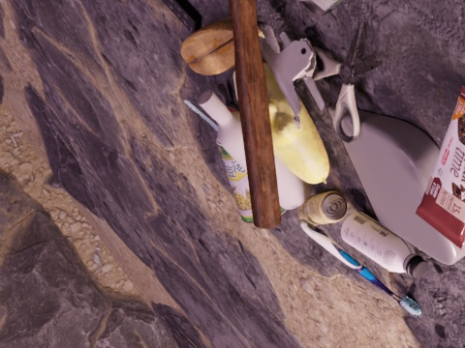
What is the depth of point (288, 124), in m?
0.990
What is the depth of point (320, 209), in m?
1.091
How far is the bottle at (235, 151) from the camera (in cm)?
108.1
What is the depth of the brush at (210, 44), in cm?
106.8
